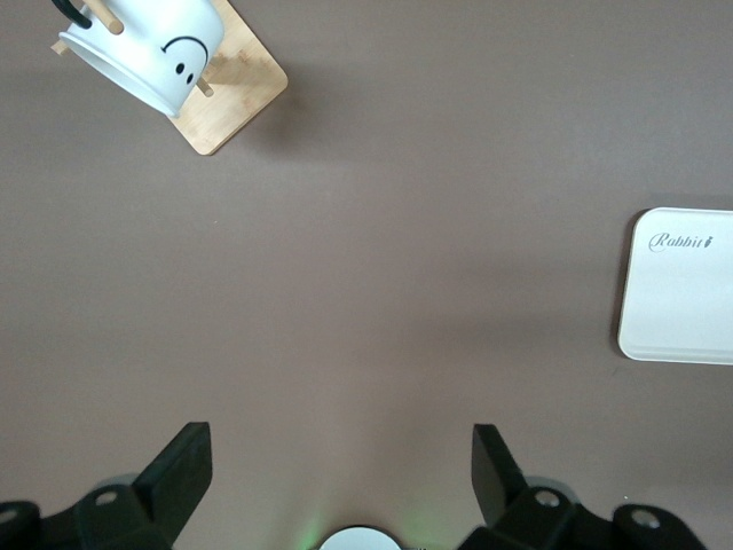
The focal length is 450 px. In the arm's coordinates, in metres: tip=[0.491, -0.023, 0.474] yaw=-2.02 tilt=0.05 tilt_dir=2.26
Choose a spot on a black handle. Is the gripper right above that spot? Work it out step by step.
Black handle: pixel (77, 20)
Going straight down, the gripper lands at: (370, 278)
Gap right in the image ≈ -0.193 m
Gap up in the image ≈ 0.225 m
Image right, in the arm's axes = (cos(yaw), sin(yaw)) = (cos(-2.02), sin(-2.02)) = (-0.434, -0.901)
Image up, in the arm's axes = (-sin(yaw), cos(yaw)) = (0.901, -0.434)
Move = gap right * image right + gap up * image up = -0.193 * (-0.434, -0.901) + 0.225 * (0.901, -0.434) = (0.286, 0.076) m
Goal = tip + move = (0.491, -0.023) + (0.286, 0.076) = (0.777, 0.053) m
Length of the move = sqrt(0.286^2 + 0.076^2) = 0.296 m
Lined up (within 0.02 m)? 0.296 >= 0.02, so no
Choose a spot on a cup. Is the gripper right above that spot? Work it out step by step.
Cup: pixel (168, 40)
Going straight down, the gripper lands at: (370, 278)
Gap right in the image ≈ -0.139 m
Gap up in the image ≈ 0.218 m
Image right, in the arm's axes = (cos(yaw), sin(yaw)) = (cos(-2.02), sin(-2.02)) = (-0.434, -0.901)
Image up, in the arm's axes = (-sin(yaw), cos(yaw)) = (0.901, -0.434)
Move = gap right * image right + gap up * image up = -0.139 * (-0.434, -0.901) + 0.218 * (0.901, -0.434) = (0.257, 0.031) m
Goal = tip + move = (0.491, -0.023) + (0.257, 0.031) = (0.748, 0.008) m
Length of the move = sqrt(0.257^2 + 0.031^2) = 0.259 m
Lined up (within 0.02 m)? 0.259 >= 0.02, so no
